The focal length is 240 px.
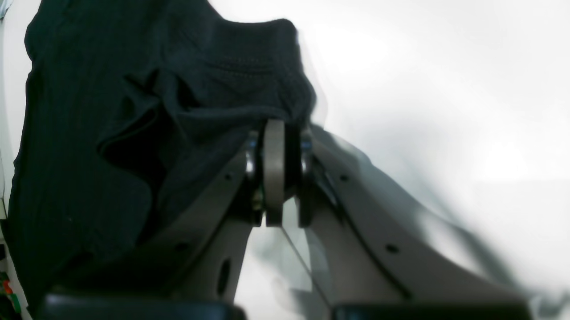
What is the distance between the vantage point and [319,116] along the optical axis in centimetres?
12.1

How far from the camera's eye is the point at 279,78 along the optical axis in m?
0.126

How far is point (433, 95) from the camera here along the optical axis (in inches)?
3.87

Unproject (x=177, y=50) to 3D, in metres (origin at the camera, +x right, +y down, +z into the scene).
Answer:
(-0.071, -0.073, 0.162)

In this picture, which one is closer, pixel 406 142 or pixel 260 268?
pixel 406 142

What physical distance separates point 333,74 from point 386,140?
0.136 ft

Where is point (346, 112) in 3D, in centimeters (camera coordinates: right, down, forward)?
(2.9, -2.3, 11.8)

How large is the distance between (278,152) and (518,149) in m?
0.086

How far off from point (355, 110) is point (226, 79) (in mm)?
75

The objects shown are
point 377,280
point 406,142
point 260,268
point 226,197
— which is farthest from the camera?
point 260,268

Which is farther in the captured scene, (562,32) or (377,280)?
(562,32)

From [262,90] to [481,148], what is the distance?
0.100m

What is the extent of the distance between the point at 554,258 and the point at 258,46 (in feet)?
0.499

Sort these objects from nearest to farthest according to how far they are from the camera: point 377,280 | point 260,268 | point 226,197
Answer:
point 377,280 < point 226,197 < point 260,268

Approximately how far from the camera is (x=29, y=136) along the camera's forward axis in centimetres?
33.6

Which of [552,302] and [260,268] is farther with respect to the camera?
[260,268]

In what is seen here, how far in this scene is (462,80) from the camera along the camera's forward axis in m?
0.094

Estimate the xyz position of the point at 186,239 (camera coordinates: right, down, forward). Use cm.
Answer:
(-2.4, 1.9, 5.9)

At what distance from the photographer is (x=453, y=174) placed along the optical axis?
9.5cm

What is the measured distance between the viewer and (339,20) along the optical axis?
120mm

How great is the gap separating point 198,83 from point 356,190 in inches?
4.75

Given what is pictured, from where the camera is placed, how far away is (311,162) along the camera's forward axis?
93 millimetres

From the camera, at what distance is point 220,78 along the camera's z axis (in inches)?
5.63
